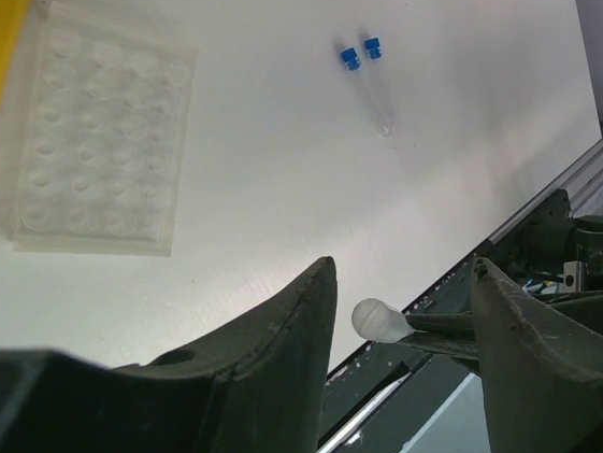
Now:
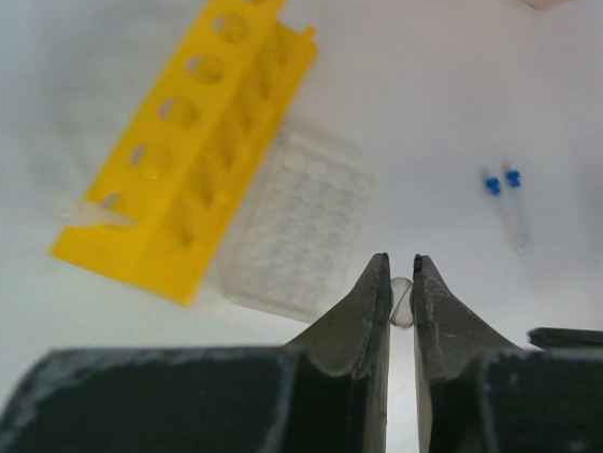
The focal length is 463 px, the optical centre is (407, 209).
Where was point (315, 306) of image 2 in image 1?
[145, 230]
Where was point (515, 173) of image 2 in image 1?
[374, 42]
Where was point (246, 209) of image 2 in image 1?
[7, 117]
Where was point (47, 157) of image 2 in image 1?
out of view
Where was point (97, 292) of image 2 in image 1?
out of view
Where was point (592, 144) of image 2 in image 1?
[456, 5]
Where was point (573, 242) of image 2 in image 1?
[441, 117]
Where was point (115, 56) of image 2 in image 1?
out of view
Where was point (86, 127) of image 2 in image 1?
out of view
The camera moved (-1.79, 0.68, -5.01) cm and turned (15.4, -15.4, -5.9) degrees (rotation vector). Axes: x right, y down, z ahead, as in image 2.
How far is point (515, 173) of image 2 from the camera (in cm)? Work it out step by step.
In image 1: (374, 42)
Lens distortion: small
Without the rotation = (374, 42) rotated by (-15.4, 15.4, 5.9) degrees = (509, 176)
Shift in x = 509 − 515 = -6 px, too small to triangulate
Estimated depth ≈ 47.5 cm
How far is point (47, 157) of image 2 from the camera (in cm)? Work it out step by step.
In image 1: out of view, so can't triangulate
Estimated depth ≈ 30.8 cm
